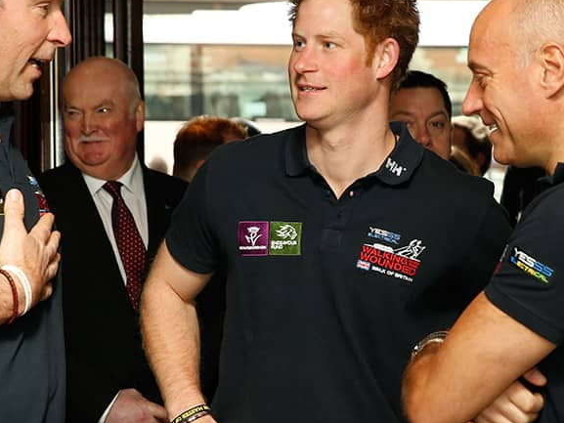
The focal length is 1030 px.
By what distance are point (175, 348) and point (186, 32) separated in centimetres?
784

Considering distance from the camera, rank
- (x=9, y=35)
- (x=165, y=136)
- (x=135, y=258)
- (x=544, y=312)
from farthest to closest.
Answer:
1. (x=165, y=136)
2. (x=135, y=258)
3. (x=9, y=35)
4. (x=544, y=312)

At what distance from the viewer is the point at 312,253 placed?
6.30ft

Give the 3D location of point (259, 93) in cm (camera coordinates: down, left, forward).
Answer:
(-109, 21, 951)

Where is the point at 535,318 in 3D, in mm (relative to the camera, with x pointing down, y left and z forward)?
(151, -356, 1449)

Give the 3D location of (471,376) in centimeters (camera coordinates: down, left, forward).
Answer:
(24, -28, 149)

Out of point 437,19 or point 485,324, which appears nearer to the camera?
point 485,324

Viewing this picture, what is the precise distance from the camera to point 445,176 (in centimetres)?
202

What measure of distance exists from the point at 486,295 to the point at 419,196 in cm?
49

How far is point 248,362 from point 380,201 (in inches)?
15.6

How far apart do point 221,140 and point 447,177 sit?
243cm

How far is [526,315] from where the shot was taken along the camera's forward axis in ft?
4.76

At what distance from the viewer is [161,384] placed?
2.01 meters

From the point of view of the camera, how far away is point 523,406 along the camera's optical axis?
1.52 m

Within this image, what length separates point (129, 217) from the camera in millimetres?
3056

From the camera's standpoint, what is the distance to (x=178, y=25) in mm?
9620

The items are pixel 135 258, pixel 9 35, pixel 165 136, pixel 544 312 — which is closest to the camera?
pixel 544 312

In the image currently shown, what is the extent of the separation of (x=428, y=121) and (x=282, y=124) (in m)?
6.09

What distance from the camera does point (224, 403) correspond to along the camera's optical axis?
77.9 inches

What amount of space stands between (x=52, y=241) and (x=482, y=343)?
754 millimetres

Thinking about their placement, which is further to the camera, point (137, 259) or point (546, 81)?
point (137, 259)

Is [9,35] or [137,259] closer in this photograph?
[9,35]

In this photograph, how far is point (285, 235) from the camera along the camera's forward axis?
1.95 meters
